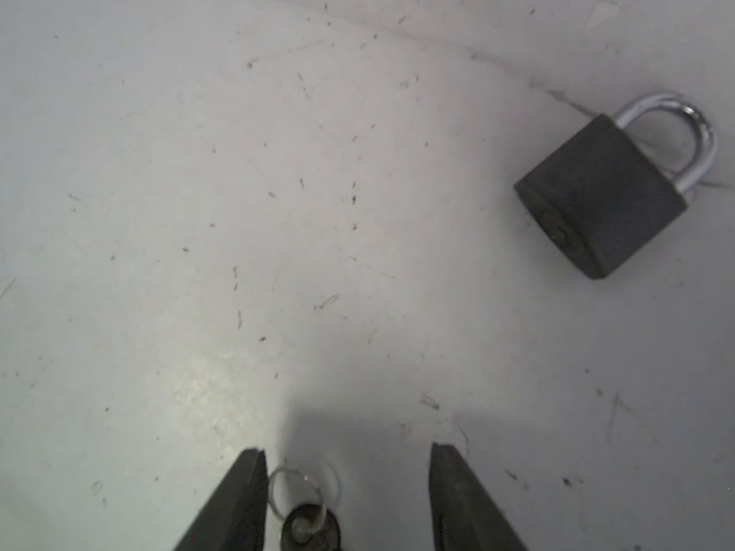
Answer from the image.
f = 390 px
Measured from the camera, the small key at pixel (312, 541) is 11.0 centimetres away.
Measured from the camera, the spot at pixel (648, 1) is 12.0 centimetres away.
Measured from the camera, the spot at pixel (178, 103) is 12.1 centimetres away.
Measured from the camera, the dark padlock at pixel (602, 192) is 10.4 centimetres away.
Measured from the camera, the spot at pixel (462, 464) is 8.8 centimetres away.
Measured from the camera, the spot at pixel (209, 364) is 11.5 centimetres away.
